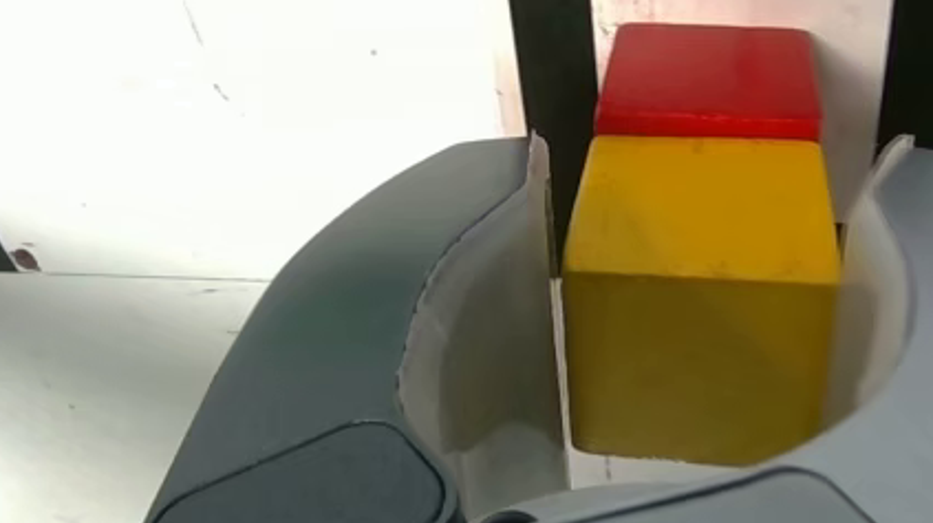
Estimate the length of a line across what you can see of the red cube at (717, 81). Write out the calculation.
Physical span ≈ 3.9 cm
Endpoints: (606, 78), (818, 84)
Span in pixels = √((818 - 606)² + (84 - 78)²) = 212 px
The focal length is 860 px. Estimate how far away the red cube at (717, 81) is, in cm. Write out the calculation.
Distance = focal length × physical span / span in pixels = 860 × 3.9 / 212 = 15.8 cm
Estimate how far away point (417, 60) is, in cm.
20.0
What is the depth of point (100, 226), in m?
0.249
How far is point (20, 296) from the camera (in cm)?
27.4
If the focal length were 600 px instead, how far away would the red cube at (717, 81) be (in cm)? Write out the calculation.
Distance = focal length × physical span / span in pixels = 600 × 3.9 / 212 = 11.0 cm
